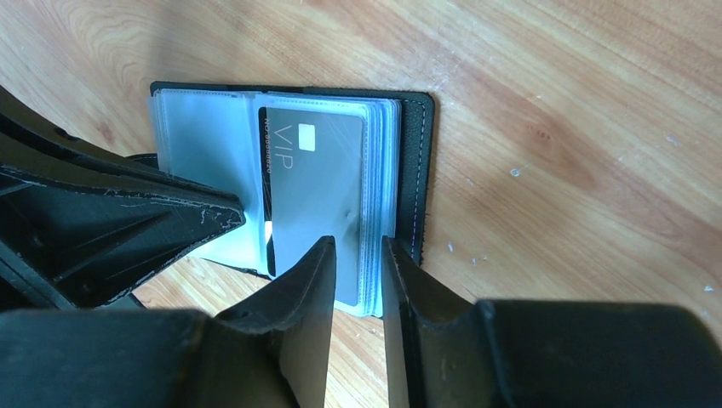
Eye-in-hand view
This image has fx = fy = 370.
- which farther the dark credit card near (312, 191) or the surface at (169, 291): the surface at (169, 291)
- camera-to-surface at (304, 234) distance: 16.8 cm
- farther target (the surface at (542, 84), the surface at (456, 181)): the surface at (456, 181)
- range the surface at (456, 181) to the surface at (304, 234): 7.2 cm
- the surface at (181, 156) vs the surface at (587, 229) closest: the surface at (587, 229)
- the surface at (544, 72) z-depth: 11.8 cm
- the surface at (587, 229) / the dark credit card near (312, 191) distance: 10.6 cm
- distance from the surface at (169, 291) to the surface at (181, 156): 11.8 cm
